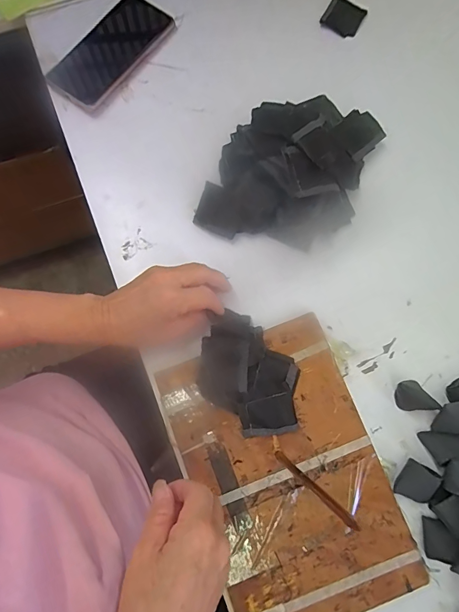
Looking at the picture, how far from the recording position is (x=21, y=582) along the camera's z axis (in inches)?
8.90

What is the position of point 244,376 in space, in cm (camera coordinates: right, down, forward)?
(1.5, 6.8, 36.2)

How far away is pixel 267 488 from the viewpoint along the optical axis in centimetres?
35.7

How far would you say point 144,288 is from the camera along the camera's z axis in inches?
13.42

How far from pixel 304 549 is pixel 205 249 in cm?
31.5

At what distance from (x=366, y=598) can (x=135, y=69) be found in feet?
2.050

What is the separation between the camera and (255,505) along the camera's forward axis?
35.3 centimetres

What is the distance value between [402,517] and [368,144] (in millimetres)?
392

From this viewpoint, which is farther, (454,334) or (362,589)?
(454,334)

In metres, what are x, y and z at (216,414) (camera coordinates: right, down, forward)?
(-0.013, 0.108, 0.372)

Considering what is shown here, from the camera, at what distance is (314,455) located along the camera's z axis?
363 millimetres

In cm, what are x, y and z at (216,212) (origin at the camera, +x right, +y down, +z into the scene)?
(-1.4, -10.3, 42.3)

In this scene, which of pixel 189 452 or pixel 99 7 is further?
pixel 99 7

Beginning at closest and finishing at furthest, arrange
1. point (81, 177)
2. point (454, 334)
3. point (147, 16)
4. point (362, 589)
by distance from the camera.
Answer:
point (362, 589), point (454, 334), point (81, 177), point (147, 16)

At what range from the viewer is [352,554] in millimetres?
341

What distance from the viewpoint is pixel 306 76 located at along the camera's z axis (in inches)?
19.05

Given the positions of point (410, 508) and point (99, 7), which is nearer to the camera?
point (410, 508)

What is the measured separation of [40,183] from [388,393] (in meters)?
0.839

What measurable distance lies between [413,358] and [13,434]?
15.13 inches

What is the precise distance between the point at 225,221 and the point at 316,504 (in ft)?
0.992

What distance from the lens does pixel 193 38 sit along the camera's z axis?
50.1 centimetres

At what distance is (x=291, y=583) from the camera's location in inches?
13.26

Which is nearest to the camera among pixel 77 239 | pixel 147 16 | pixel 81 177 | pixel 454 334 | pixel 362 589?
pixel 362 589
